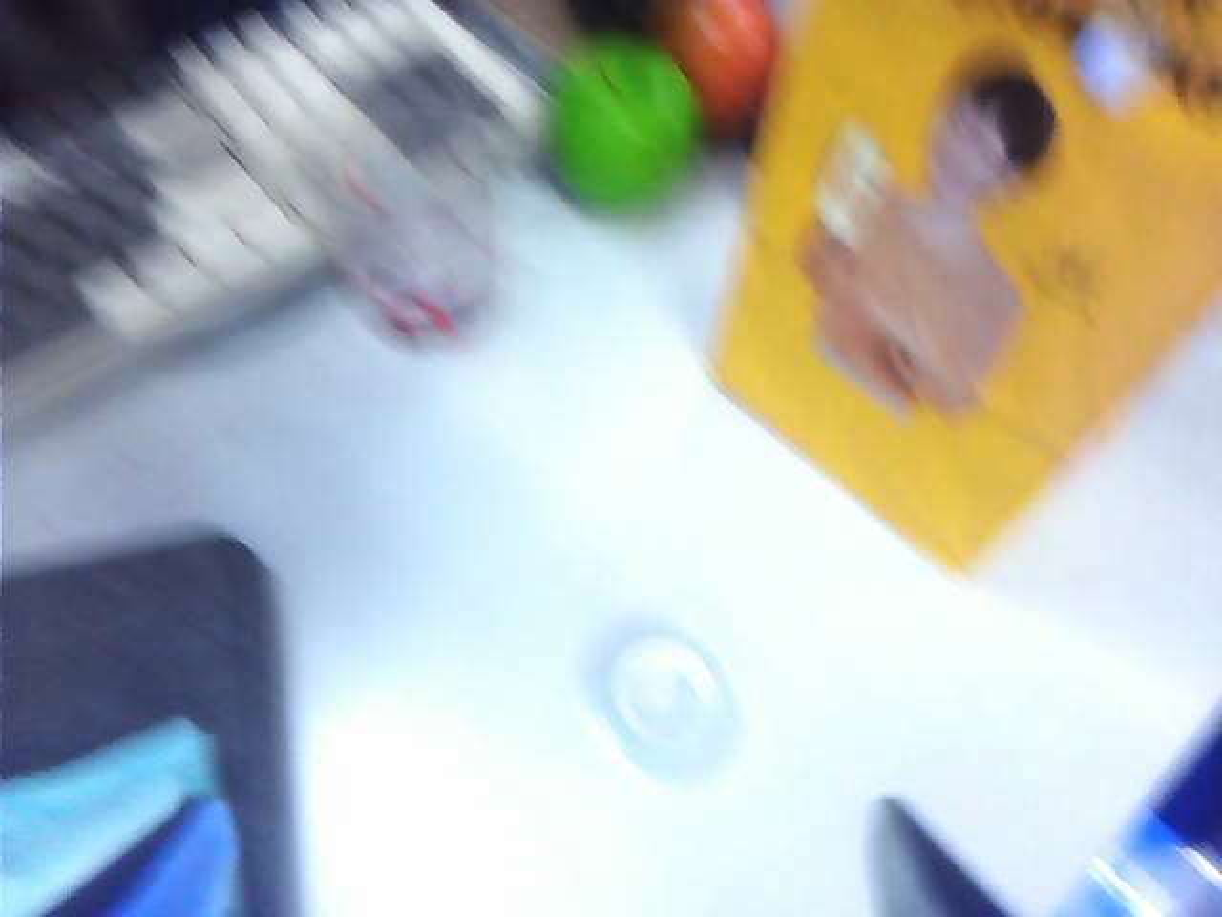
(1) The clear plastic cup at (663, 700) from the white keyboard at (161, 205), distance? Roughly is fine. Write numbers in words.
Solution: thirty-two centimetres
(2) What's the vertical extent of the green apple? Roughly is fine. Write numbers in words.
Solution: seven centimetres
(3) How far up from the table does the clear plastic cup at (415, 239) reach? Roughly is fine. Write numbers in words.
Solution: seven centimetres
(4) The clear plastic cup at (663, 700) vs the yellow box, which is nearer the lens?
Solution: the yellow box
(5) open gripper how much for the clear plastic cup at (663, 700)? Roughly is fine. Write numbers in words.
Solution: five centimetres
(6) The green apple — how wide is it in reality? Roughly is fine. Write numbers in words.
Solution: eight centimetres
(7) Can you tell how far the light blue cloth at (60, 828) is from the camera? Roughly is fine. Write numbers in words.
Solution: twenty-four centimetres
